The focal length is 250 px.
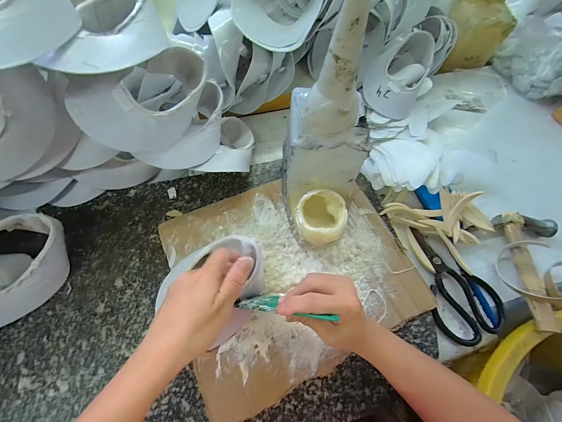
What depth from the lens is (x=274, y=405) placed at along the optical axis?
0.292 metres

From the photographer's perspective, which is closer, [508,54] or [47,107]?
[47,107]

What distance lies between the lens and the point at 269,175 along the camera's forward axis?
427 mm

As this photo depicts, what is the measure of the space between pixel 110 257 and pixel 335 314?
31.9cm

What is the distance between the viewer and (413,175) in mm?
409

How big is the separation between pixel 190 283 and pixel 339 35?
0.270 m

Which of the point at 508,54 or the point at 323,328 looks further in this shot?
the point at 508,54

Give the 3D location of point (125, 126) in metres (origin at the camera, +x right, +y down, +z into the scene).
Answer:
(-0.181, -0.098, 0.287)

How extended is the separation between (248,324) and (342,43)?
1.103ft

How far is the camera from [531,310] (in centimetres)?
34.9

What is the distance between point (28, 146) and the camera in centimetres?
27.9

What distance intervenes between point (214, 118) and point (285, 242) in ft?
0.701

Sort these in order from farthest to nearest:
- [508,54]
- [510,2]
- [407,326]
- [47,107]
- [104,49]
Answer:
[510,2], [508,54], [407,326], [47,107], [104,49]

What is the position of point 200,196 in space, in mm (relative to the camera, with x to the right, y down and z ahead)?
(-131, -23, 402)

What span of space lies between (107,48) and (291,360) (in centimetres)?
40.2

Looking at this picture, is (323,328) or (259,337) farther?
(259,337)

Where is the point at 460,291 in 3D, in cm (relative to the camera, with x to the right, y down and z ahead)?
(27.4, 12.3, 37.7)

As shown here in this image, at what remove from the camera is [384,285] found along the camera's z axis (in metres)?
0.352

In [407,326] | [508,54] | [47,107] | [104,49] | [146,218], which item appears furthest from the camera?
[508,54]

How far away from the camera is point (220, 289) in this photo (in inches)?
8.76

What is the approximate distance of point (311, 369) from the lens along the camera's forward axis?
1.009 ft

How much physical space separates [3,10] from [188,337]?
1.029 feet

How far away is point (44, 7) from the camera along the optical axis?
229 mm
